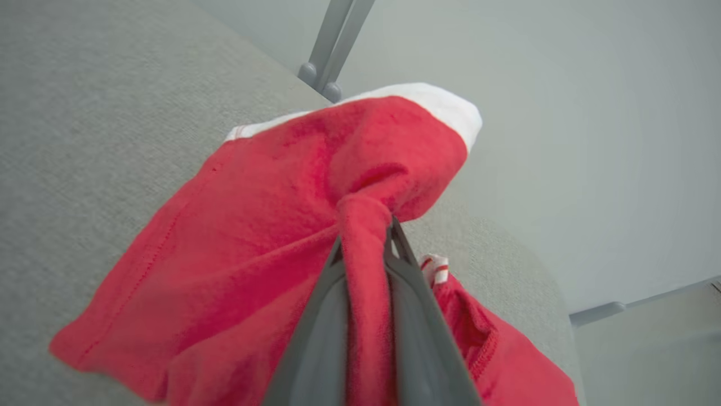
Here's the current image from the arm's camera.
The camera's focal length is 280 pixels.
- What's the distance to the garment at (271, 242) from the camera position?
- 0.116 m
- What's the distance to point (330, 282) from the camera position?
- 0.072 m
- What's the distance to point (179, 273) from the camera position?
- 0.123 m
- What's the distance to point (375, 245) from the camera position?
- 0.080 m
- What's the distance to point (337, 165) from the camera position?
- 0.111 m
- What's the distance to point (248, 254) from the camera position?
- 0.118 m
